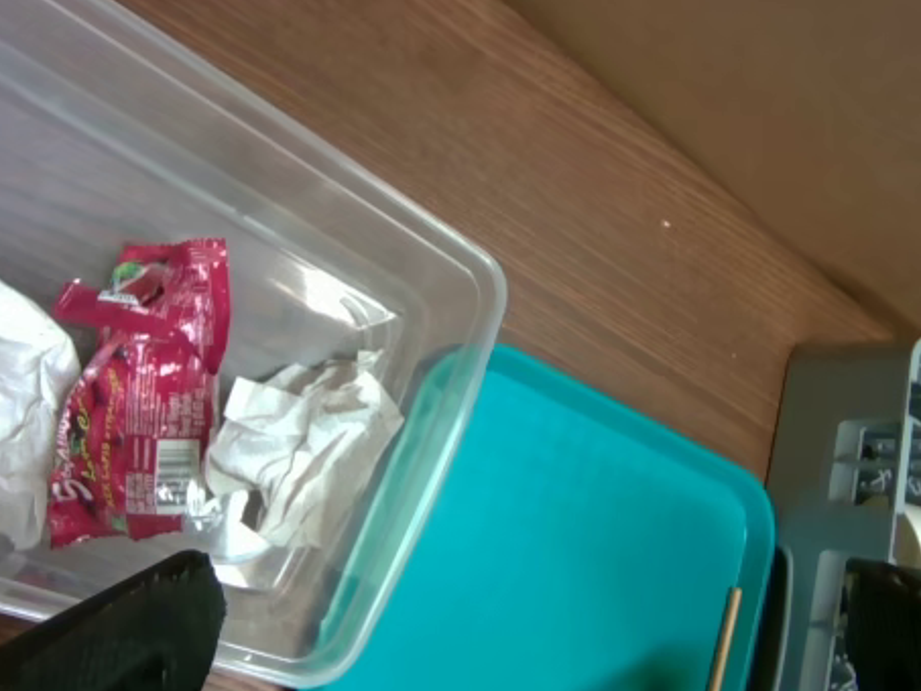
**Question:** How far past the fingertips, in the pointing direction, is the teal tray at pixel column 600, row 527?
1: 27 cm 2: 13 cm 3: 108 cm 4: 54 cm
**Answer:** 1

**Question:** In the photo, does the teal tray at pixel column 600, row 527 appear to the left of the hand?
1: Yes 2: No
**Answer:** 2

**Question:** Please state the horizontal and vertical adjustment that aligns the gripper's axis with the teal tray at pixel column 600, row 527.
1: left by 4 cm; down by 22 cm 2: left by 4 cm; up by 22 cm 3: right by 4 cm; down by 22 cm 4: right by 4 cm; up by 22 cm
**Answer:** 3

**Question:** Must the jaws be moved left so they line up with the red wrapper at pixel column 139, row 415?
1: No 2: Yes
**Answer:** 2

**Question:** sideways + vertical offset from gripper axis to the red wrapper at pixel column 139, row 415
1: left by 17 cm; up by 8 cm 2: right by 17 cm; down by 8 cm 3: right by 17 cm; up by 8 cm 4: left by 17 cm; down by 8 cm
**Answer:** 4

